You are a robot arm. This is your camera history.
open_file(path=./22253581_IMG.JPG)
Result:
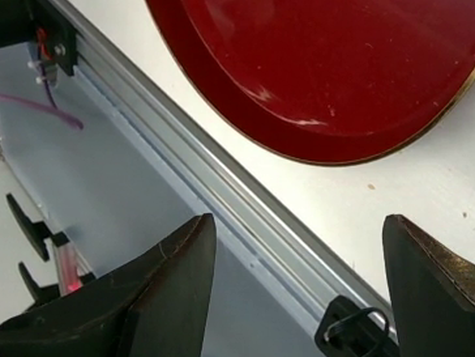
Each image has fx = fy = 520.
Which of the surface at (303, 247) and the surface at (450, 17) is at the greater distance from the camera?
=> the surface at (303, 247)
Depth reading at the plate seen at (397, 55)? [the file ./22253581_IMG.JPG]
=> around 255mm
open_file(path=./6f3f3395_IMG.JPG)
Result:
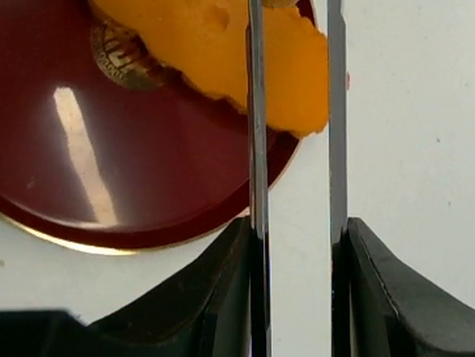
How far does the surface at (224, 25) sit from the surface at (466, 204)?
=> around 390mm
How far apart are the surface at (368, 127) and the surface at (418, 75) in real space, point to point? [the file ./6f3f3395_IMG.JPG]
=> around 94mm
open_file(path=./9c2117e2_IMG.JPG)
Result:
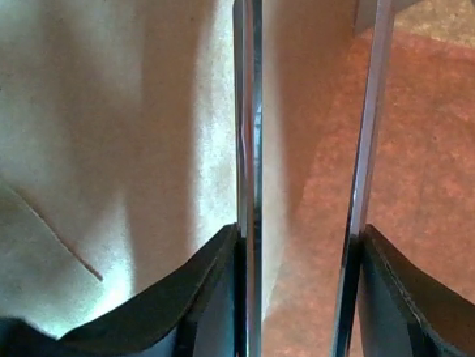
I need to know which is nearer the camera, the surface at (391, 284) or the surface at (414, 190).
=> the surface at (391, 284)
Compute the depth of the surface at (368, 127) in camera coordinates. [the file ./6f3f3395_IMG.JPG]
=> around 504mm
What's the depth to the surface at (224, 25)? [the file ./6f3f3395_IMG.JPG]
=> around 353mm
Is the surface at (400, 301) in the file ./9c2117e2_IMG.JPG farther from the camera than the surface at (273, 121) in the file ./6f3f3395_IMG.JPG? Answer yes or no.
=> no
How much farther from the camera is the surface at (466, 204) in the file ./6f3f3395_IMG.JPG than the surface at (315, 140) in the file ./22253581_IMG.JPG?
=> 262mm
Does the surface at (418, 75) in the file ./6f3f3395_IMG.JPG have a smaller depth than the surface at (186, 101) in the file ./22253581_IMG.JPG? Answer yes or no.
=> no
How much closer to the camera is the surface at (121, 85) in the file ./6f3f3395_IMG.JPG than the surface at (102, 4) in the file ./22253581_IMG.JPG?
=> 134mm
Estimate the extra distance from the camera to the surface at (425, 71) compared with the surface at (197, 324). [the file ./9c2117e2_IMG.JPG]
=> around 171mm
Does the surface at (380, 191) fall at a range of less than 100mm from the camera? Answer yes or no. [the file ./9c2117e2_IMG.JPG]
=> no
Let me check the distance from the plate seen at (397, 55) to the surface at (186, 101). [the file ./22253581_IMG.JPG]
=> around 240mm
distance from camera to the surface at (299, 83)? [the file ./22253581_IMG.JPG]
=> around 325mm
